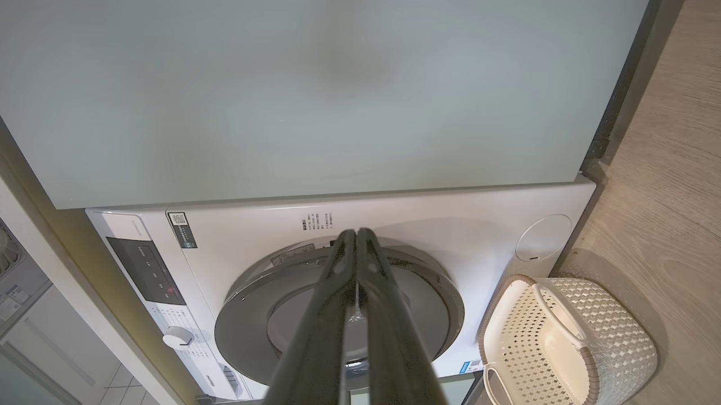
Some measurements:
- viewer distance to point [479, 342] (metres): 0.635
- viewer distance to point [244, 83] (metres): 0.308
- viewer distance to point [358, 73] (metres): 0.318
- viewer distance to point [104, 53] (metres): 0.274
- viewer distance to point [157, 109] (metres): 0.309
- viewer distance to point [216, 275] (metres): 0.450
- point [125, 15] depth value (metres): 0.261
